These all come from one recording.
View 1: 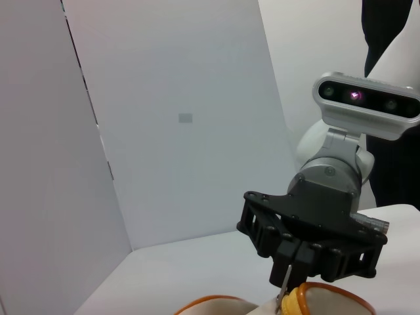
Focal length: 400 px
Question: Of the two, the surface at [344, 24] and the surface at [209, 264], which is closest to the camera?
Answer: the surface at [209, 264]

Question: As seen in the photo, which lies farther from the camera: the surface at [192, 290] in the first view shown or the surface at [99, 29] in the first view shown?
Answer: the surface at [99, 29] in the first view shown

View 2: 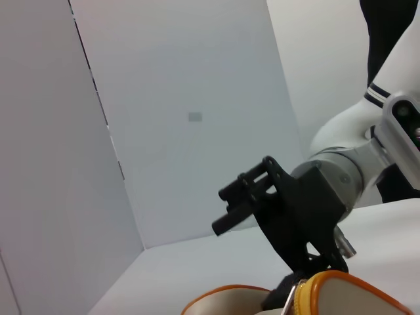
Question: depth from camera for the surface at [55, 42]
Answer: 80.5 cm

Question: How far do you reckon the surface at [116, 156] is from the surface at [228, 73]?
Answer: 32.2 cm

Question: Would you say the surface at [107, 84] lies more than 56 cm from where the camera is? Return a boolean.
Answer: true

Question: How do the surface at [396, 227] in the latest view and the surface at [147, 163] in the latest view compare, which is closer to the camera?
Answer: the surface at [396, 227] in the latest view

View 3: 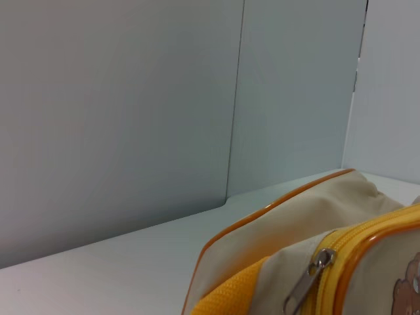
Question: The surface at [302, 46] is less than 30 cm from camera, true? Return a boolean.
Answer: false

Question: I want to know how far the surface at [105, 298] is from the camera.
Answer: 34.9 cm

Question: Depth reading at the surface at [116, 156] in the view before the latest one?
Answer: 93.6 cm

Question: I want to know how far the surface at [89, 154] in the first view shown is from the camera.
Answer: 85.9 cm

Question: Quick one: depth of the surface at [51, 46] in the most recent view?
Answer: 38.7 cm

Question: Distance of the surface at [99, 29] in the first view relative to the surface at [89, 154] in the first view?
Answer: 28.1 cm

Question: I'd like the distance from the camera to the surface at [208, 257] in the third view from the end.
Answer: 77.9 cm

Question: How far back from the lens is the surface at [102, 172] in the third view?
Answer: 45.6 cm

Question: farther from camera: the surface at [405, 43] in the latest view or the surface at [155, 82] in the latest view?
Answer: the surface at [405, 43] in the latest view

